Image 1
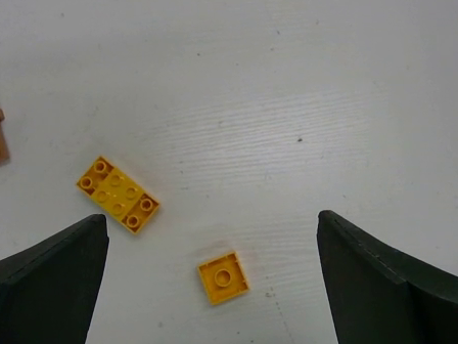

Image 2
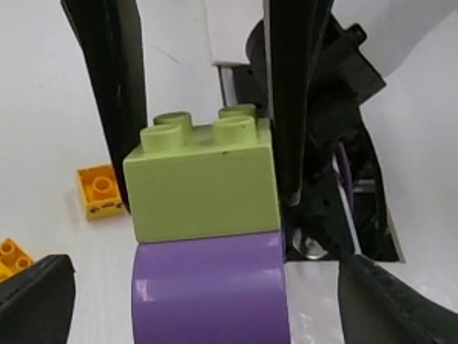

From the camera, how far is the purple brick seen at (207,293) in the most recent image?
4.8 inches
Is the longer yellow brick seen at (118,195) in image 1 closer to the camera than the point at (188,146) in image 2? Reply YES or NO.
NO
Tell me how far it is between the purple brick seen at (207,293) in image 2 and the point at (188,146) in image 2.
1.3 inches
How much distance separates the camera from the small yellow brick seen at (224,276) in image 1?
12.2 inches
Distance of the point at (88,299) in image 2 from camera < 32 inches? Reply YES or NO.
YES
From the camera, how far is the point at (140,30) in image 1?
14.0 inches
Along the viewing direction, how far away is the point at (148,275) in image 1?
12.8 inches
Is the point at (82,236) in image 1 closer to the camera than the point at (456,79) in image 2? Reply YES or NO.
YES
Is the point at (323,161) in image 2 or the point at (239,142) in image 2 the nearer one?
The point at (239,142) in image 2
